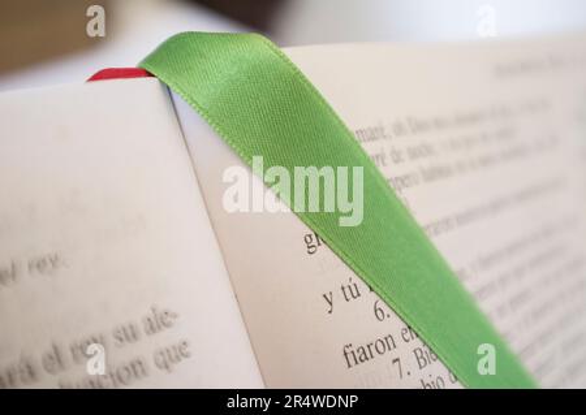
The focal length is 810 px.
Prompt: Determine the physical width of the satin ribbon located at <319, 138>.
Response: 10 mm.

